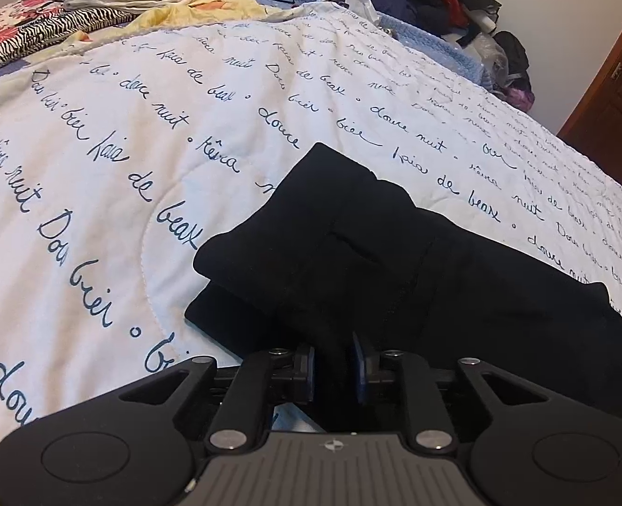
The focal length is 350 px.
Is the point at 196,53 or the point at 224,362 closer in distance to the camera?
the point at 224,362

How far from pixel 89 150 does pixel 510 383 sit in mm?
269

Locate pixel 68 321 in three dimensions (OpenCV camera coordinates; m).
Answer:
(-0.118, 0.032, 0.138)

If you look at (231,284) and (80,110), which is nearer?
(231,284)

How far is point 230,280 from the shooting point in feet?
0.502

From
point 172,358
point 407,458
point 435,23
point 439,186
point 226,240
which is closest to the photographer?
point 407,458

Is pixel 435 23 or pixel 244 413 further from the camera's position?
pixel 435 23

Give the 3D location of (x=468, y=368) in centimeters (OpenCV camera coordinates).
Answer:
(4.3, 3.2, 8.6)

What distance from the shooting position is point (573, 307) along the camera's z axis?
21.3 cm

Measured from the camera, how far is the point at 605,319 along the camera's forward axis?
21.3cm

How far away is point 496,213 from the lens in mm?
308

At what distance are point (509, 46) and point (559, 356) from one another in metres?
2.325

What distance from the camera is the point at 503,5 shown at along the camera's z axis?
1.636m

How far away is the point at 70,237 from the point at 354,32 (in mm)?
654

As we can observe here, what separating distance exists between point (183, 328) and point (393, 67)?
0.532m

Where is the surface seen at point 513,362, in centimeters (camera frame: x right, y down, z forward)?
(11.5, 6.3, 17.0)

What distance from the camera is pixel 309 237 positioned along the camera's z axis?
17.7 centimetres

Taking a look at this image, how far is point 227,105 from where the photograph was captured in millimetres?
288

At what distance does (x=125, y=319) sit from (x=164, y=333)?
0.022 meters

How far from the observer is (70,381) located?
12.2cm

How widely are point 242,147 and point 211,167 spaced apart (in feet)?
0.115

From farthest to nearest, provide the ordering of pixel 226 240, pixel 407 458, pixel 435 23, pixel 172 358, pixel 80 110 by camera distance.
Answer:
pixel 435 23
pixel 80 110
pixel 226 240
pixel 172 358
pixel 407 458

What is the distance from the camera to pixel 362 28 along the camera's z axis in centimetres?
64.8
